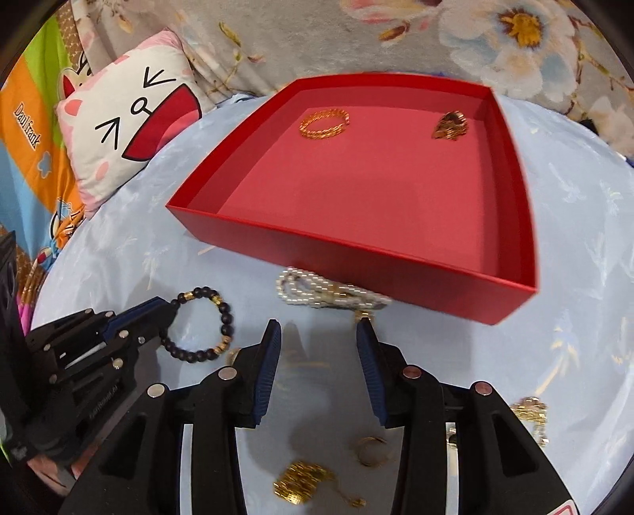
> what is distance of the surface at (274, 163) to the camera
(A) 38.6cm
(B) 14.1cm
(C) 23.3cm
C
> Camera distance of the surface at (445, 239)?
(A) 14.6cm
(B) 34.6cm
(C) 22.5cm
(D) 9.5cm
A
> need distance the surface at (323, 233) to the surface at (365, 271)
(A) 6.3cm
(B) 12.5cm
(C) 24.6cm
A
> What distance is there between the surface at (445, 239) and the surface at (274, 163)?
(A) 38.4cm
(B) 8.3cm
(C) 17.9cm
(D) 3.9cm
C
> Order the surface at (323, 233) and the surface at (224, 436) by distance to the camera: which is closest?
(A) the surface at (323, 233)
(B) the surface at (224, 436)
B
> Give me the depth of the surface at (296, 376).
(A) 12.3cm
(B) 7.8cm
A
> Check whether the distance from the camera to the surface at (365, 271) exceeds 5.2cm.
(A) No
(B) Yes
B
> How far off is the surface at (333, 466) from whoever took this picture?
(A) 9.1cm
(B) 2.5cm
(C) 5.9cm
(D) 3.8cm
A
